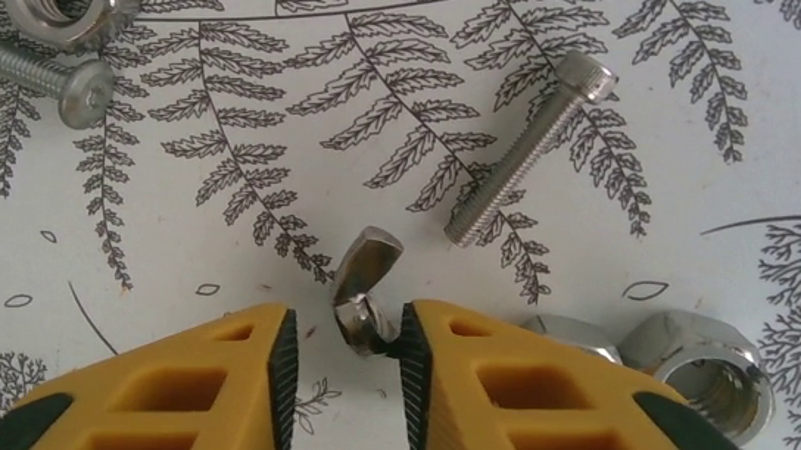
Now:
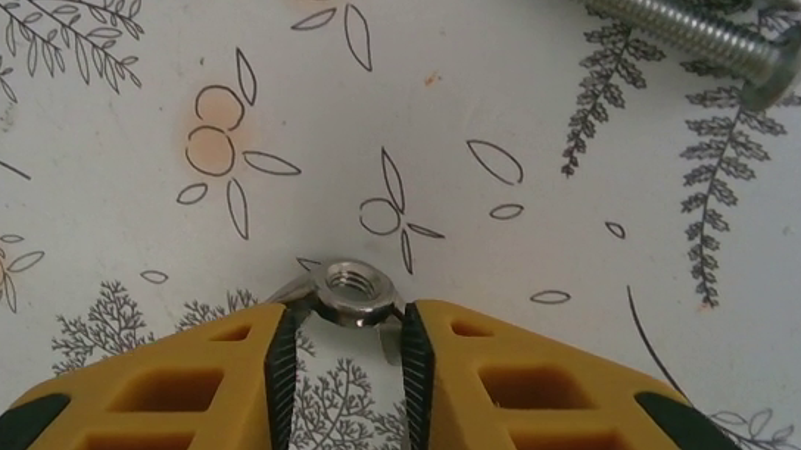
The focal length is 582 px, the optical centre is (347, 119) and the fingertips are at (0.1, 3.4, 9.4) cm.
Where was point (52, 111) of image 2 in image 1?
out of view
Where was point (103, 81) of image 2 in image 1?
out of view
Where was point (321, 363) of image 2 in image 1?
out of view
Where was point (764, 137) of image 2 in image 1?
[126, 147]
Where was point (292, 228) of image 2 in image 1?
out of view
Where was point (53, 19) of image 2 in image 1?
out of view
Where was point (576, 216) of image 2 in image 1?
[19, 229]
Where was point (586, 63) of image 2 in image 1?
out of view
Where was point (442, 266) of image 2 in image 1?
out of view
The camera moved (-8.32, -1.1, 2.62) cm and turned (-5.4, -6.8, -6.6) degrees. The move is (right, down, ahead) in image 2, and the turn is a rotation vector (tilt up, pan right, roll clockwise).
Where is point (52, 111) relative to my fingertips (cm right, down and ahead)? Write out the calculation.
In image 1: out of view, so can't triangulate
Depth ≈ 10.8 cm
Right of the camera = (x - centre x) * depth / focal length = (52 - 347) * 10.8 / 582 = -5.5 cm
Down from the camera = (y - centre y) * depth / focal length = (111 - 119) * 10.8 / 582 = -0.1 cm
From the fingertips = (right, down, depth) - fingertips = (-5.5, -0.1, 10.8) - (0.1, 3.4, 9.4) = (-5.6, -3.5, 1.4) cm
Would closing now pinch that exact spot? no
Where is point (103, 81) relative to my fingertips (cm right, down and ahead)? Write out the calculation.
In image 1: out of view, so can't triangulate
Depth ≈ 10.4 cm
Right of the camera = (x - centre x) * depth / focal length = (103 - 347) * 10.4 / 582 = -4.4 cm
Down from the camera = (y - centre y) * depth / focal length = (81 - 119) * 10.4 / 582 = -0.7 cm
From the fingertips = (right, down, depth) - fingertips = (-4.4, -0.7, 10.4) - (0.1, 3.4, 9.4) = (-4.5, -4.1, 1.0) cm
Would closing now pinch that exact spot? no
